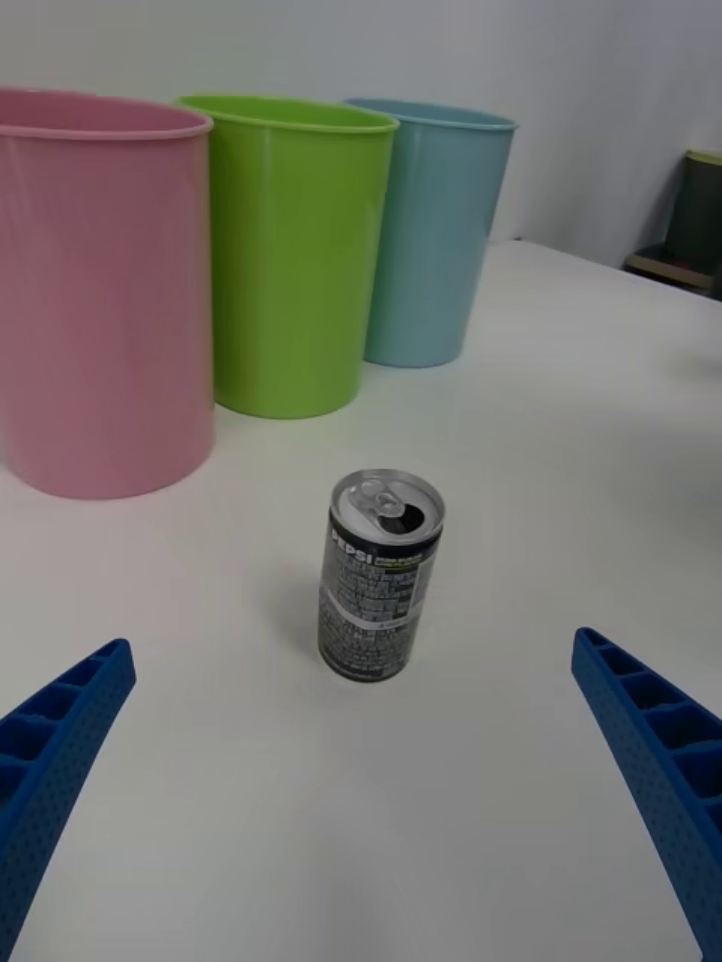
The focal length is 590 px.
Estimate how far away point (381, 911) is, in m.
0.226
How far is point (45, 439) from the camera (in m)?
0.372
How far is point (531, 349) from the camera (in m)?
0.680
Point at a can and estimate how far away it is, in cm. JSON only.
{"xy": [381, 577], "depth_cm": 26.0}
